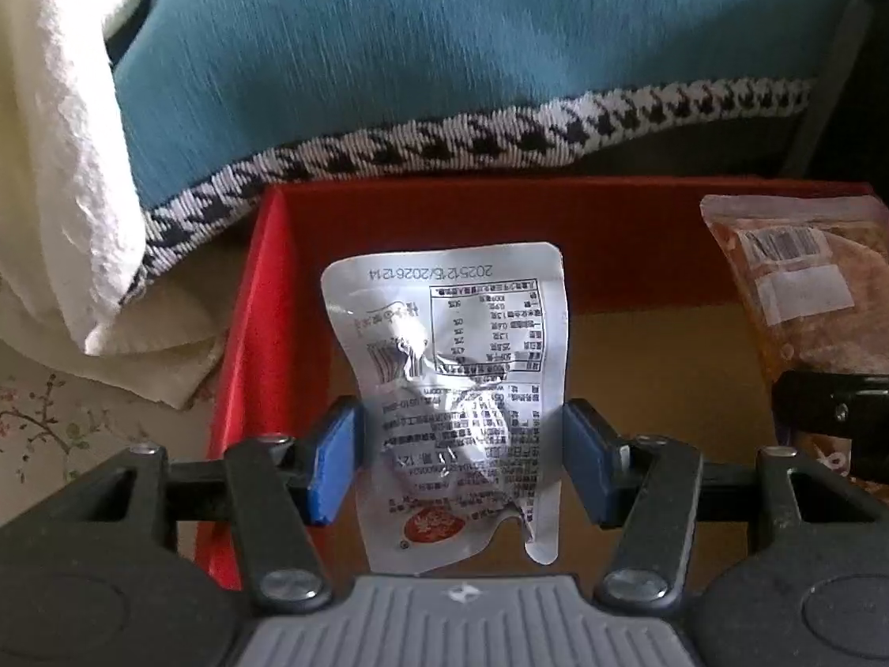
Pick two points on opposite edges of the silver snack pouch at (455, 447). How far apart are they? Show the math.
True size ≈ 8.0 cm
Edge pixels: (440, 249), (465, 560)
Apparent size = √((465 - 440)² + (560 - 249)²) = 312 px
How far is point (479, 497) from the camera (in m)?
0.134
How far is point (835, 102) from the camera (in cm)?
29.7
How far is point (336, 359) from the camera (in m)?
0.240
